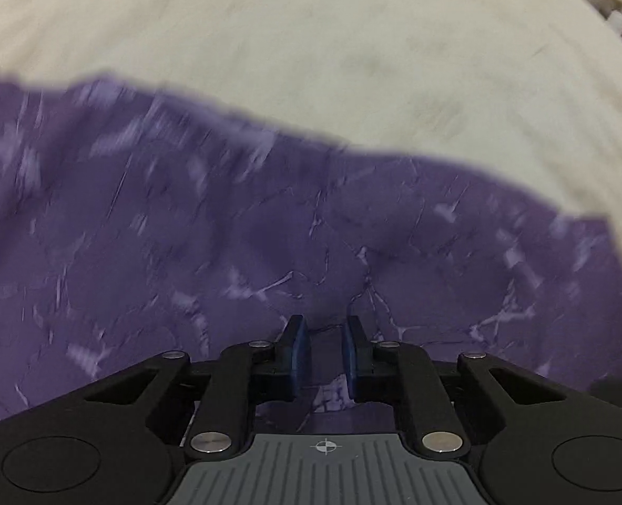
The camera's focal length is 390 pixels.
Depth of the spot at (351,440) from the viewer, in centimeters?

6.6

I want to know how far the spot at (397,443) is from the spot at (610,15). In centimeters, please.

194.6

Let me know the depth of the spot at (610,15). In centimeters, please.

108.8

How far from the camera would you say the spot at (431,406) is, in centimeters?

7.4

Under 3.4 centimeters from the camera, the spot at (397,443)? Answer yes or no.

No

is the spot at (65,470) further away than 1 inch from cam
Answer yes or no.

Yes

